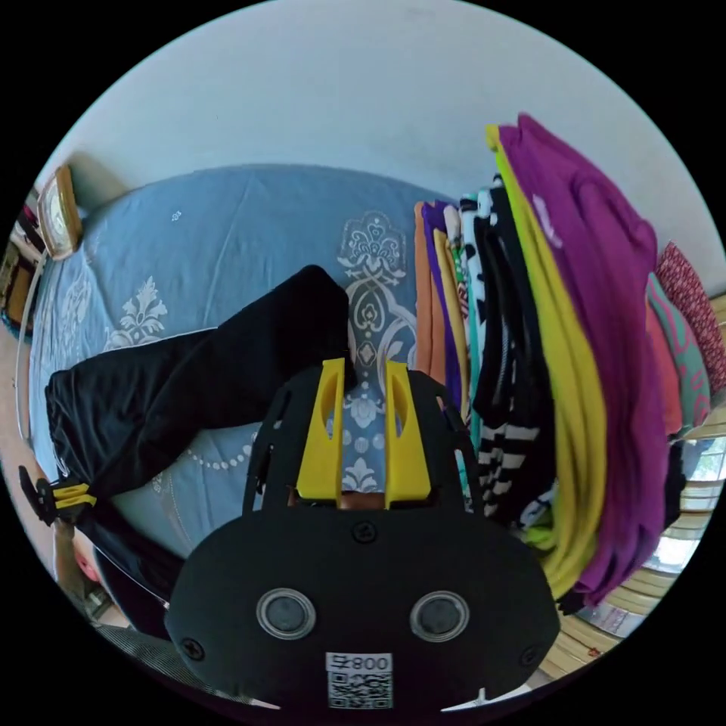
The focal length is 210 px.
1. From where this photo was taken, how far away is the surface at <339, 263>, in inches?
12.0 in.
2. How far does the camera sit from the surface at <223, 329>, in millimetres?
246 mm.
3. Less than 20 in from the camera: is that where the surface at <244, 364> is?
Yes.
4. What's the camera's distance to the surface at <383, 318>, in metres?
0.304 m.
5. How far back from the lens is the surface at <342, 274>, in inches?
11.9 in.
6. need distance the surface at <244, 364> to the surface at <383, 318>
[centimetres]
20.0 cm.
